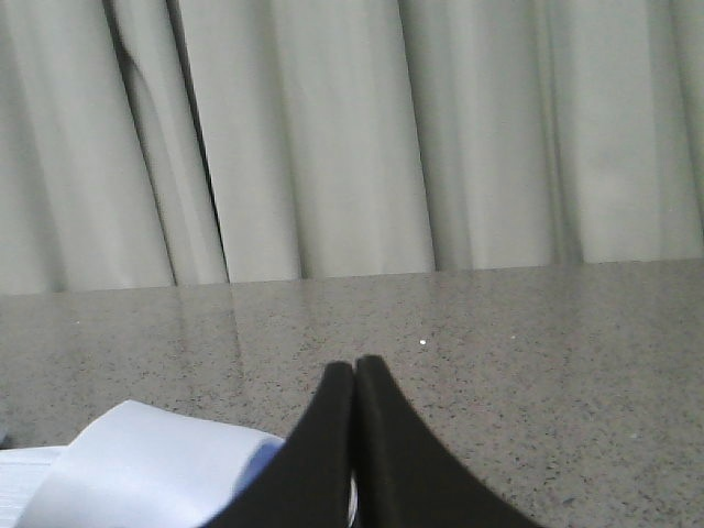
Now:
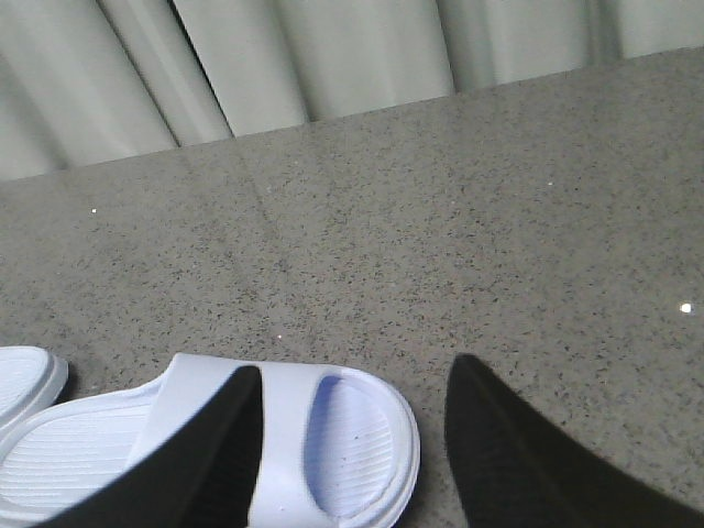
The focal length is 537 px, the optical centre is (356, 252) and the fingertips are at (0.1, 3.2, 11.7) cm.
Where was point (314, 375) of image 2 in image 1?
[255, 439]
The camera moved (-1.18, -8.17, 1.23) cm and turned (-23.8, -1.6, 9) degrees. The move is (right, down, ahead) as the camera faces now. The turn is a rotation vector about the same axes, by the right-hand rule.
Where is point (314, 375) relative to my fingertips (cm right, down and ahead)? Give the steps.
Same point in image 1: (255, 439)
Lens distortion: small
Without the rotation = (255, 439) rotated by (23.8, 1.6, -9) degrees = (287, 221)
Disparity in y = 221 - 375 = -154 px
Pixels from centre = 221 - 252 = -31 px
Depth = (focal length · move down - pixels from centre · move ahead) / disparity = (537 · (-8.17) - (-31) · 1.23) / (-154) = (-4387.29 - (-38.13)) / (-154) = -4349.16 / (-154) = 28.2 cm
Right of the camera = (x - centre x) · depth / focal length = (314 - 356) · 28.2 / 537 = -2.2 cm
Down from the camera = (y - centre y) · depth / focal length = (375 - 252) · 28.2 / 537 = 6.5 cm
From the fingertips = (right, down, depth) - fingertips = (-2.2, 6.5, 28.2) - (0.1, 3.2, 11.7) = (-2.3, 3.3, 16.5) cm
Between the fingers? no
